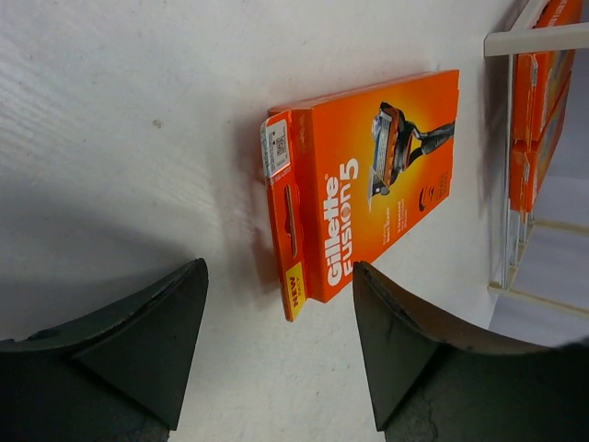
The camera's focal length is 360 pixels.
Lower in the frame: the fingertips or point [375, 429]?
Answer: point [375, 429]
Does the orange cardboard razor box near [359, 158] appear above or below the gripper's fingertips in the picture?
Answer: above
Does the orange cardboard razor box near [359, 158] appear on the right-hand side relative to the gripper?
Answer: yes
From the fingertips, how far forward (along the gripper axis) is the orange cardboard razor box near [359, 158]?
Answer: 2.5 inches
